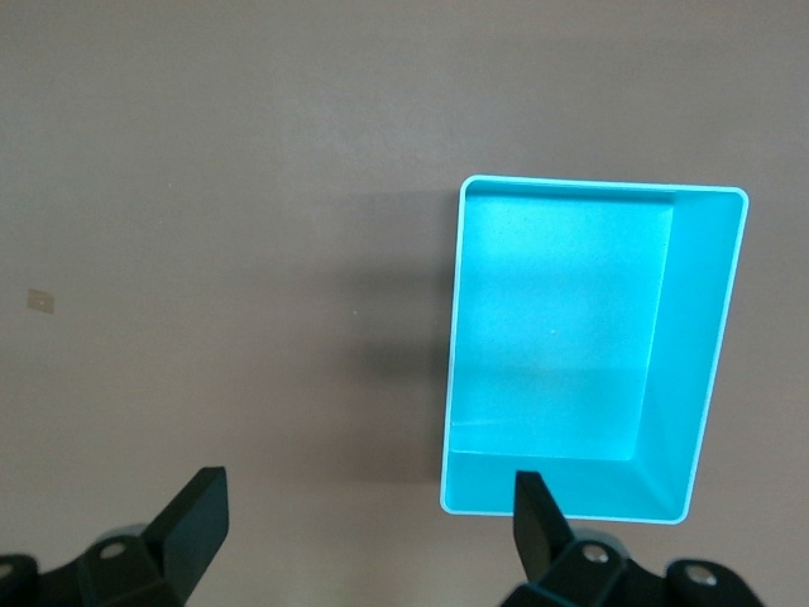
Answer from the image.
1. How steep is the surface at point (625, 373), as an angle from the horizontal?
0 deg
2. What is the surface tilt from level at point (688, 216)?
87 deg
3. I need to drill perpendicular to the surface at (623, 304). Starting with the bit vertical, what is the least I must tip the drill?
1 deg
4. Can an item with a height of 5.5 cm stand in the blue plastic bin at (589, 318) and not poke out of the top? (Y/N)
Y
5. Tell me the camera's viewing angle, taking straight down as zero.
13 deg
